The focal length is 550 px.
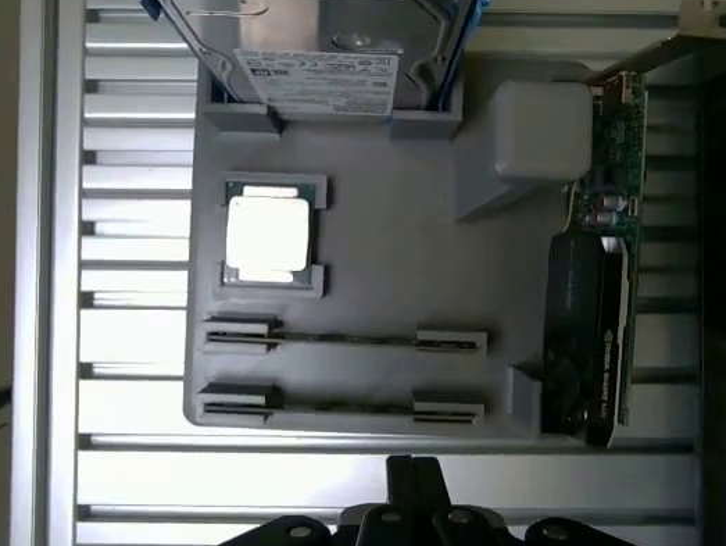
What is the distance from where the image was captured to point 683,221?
11.83 inches

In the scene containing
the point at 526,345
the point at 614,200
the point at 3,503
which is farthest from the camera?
the point at 3,503

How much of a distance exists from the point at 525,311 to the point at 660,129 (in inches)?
5.08

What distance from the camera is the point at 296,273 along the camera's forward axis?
0.287 meters

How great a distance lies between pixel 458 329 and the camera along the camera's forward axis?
0.969 feet

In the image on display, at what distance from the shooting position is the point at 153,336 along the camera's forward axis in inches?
12.05

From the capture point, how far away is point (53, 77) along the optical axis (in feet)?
1.030

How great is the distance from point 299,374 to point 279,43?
171mm

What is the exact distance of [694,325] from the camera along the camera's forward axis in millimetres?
299

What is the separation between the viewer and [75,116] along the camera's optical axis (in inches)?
12.13

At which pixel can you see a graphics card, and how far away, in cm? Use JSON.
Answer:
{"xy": [590, 331], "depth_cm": 22.6}

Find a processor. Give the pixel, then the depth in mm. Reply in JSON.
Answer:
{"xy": [267, 236], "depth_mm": 284}

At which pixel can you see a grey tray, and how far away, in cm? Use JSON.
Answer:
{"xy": [385, 245], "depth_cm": 29.7}

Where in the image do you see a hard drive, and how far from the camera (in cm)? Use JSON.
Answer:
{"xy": [315, 25], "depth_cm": 17.9}

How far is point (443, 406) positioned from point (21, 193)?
0.854ft

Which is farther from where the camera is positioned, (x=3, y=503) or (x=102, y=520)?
(x=3, y=503)

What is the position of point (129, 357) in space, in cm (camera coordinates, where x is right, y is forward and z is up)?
(-13.0, 30.7, -4.7)

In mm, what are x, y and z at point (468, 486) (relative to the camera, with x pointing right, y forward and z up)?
(59, 303, -119)

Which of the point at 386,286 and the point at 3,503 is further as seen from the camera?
the point at 3,503

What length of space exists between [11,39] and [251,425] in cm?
132.3

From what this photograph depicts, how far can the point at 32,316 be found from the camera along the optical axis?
1.004 ft
